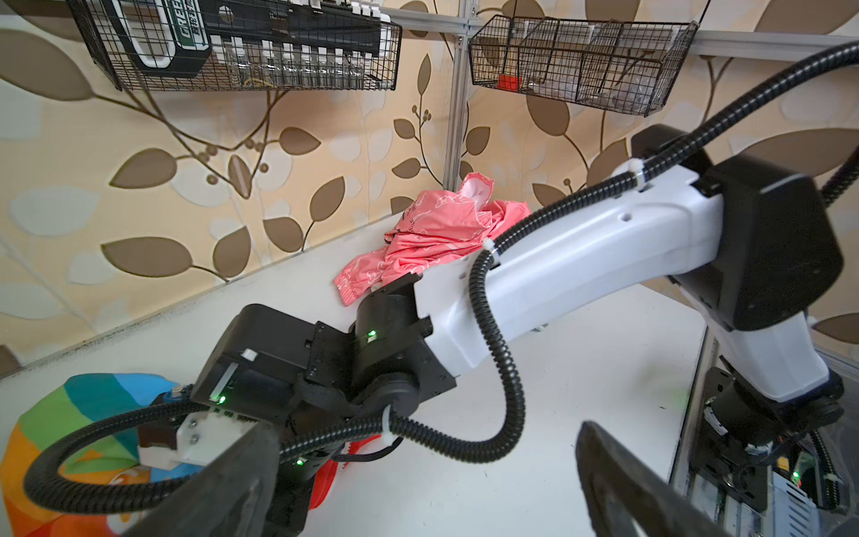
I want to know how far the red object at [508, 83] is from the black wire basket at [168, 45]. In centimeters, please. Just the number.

59.0

